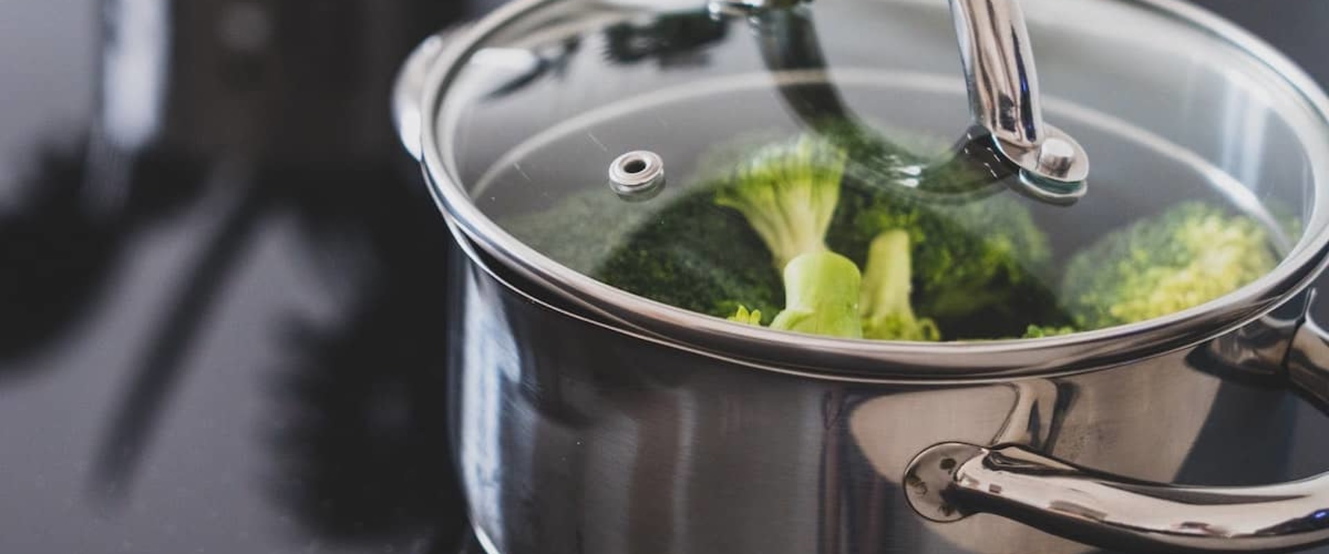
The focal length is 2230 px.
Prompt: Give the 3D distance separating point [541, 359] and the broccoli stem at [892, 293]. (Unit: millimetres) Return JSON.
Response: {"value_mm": 86}

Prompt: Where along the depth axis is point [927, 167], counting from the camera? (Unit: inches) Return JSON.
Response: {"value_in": 17.4}

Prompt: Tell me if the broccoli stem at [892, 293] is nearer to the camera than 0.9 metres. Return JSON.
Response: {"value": true}

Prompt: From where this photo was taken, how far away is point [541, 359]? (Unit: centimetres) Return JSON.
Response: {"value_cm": 40.8}

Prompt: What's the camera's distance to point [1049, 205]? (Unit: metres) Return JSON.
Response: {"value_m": 0.432}

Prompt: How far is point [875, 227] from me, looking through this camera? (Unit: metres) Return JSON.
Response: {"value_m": 0.450}

